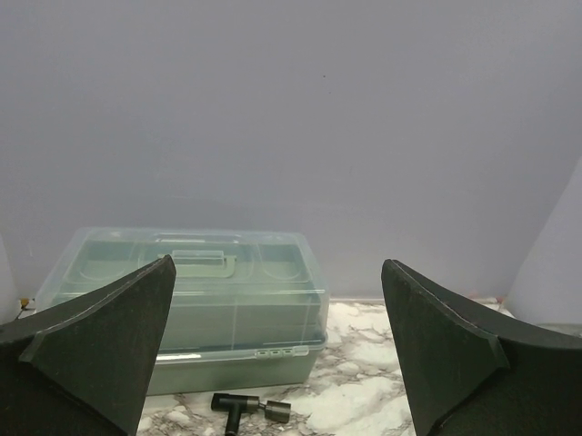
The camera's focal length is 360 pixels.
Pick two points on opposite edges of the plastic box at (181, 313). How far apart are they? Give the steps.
Actual size ≈ 26.3 cm
Opposite edges: (180, 391), (184, 230)
Size in pixels = √((184 - 180)² + (391 - 230)²) = 161 px
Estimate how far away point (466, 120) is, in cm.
71.3
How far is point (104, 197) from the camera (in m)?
0.661
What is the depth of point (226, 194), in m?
0.701
